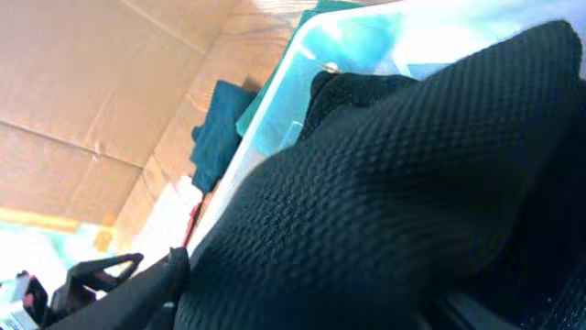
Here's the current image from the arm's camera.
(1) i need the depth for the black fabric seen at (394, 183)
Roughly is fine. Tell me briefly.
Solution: About 8 centimetres.
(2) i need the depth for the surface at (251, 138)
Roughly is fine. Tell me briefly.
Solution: About 29 centimetres.
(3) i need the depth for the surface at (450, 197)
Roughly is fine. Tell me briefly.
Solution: About 8 centimetres.
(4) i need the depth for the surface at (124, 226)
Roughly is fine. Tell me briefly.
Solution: About 83 centimetres.
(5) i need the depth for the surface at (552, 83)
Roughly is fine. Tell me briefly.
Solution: About 9 centimetres.
